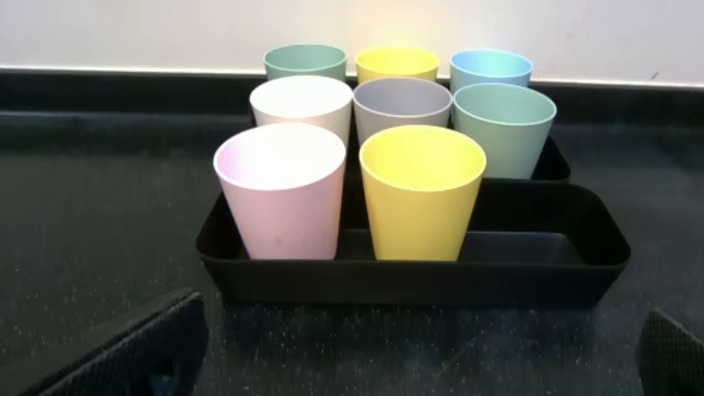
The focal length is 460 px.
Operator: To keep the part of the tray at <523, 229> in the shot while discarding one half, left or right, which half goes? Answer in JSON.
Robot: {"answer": "left"}
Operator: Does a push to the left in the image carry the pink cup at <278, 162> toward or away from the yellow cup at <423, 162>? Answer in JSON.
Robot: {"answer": "away from"}
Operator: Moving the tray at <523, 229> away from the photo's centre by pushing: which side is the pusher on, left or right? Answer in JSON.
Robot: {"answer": "left"}
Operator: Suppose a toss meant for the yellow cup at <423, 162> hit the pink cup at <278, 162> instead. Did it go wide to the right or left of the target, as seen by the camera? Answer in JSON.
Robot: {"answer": "left"}
